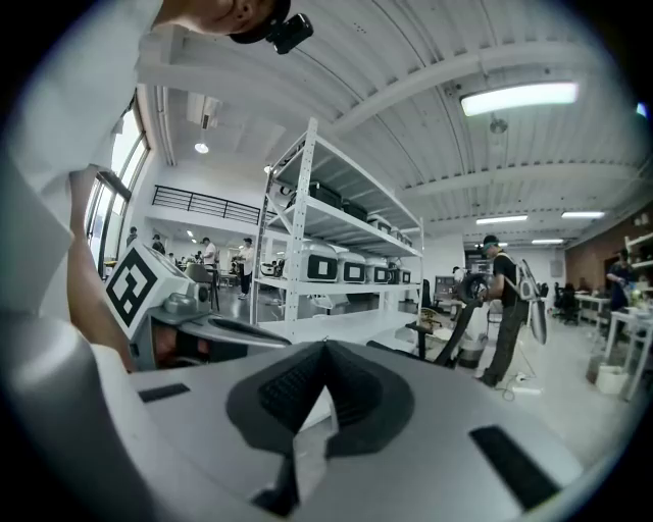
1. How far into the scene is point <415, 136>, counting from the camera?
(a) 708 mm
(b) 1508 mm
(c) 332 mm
b
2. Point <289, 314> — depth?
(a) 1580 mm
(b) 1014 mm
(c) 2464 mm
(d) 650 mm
d
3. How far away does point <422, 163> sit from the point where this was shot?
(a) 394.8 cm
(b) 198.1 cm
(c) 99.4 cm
b
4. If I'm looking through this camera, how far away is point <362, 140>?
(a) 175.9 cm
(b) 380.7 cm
a
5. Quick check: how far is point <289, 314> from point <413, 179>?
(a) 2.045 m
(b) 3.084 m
b
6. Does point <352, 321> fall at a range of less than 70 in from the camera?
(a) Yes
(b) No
a
